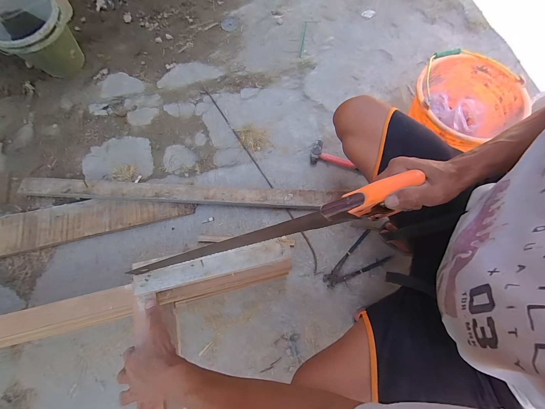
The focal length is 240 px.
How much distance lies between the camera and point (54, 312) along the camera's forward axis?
0.436m

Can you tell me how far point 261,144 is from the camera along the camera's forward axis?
846 millimetres

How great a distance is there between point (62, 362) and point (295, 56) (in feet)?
4.220

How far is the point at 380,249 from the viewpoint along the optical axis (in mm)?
721

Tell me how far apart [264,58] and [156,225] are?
807 millimetres

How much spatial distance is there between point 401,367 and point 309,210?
1.519ft

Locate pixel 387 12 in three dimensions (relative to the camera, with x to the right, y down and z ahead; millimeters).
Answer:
(538, -899, 1105)

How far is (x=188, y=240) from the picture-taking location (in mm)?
722

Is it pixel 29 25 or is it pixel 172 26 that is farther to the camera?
pixel 172 26

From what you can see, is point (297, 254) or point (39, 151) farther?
point (39, 151)

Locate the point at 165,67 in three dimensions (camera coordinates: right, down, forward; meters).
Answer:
(-0.439, -0.560, 0.965)

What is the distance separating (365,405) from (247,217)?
59.6cm

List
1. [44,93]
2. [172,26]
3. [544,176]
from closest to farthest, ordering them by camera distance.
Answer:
[544,176] < [44,93] < [172,26]

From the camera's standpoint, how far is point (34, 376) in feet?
1.957

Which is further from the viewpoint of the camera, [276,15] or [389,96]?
[276,15]

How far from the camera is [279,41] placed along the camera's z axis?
103.6 centimetres

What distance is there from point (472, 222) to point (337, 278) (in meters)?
0.440

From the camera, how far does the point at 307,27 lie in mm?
1073

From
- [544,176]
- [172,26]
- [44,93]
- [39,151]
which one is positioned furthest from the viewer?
[172,26]

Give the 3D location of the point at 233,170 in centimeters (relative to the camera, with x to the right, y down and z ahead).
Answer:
(-13.4, -11.9, 81.4)

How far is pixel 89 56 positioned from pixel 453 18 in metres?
1.572

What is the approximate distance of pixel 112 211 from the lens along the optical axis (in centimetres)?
72.3

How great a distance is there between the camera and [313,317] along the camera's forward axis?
0.659 metres
